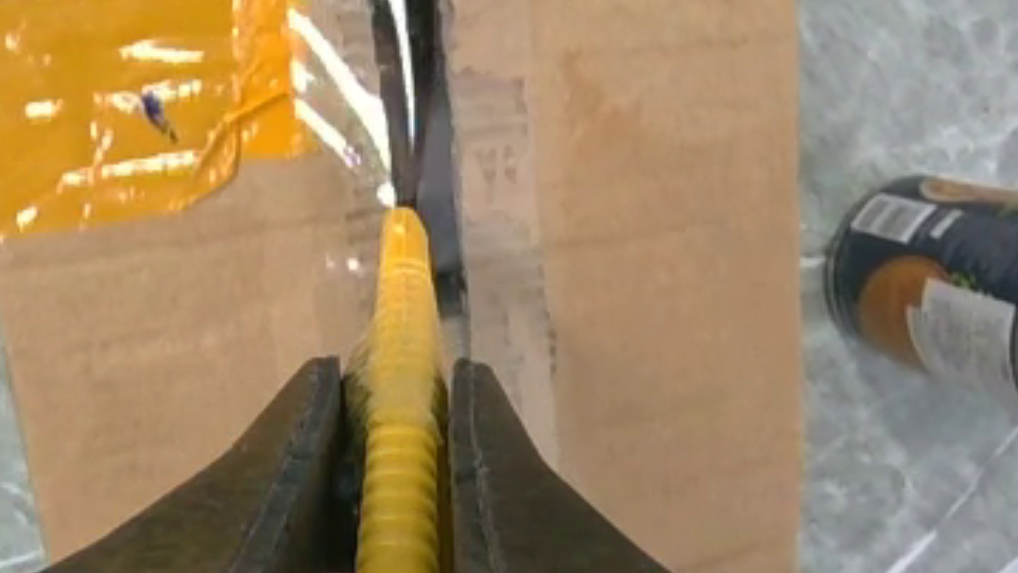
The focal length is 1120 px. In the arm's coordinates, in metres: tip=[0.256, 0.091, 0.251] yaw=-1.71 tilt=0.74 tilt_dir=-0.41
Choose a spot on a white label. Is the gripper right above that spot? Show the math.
White label: at (959, 327)
Spot straight below the gripper: (333, 294)
Error right in the picture ≈ 0.218 m
Error up in the picture ≈ -0.043 m
Picture right, in the arm's axes = (cos(yaw), sin(yaw)) = (cos(-1.71), sin(-1.71)) = (-0.139, -0.990)
Picture up, in the arm's axes = (-sin(yaw), cos(yaw)) = (0.990, -0.139)
Move = error right * picture right + error up * picture up = 0.218 * (-0.139, -0.990) + (-0.043) * (0.990, -0.139) = (-0.073, -0.210) m
Target = tip + move = (0.256, 0.091) + (-0.073, -0.210) = (0.183, -0.119) m
Distance to move = sqrt((-0.073)^2 + (-0.210)^2) = 0.222 m
Lined up (within 0.02 m)? 0.222 >= 0.02, so no
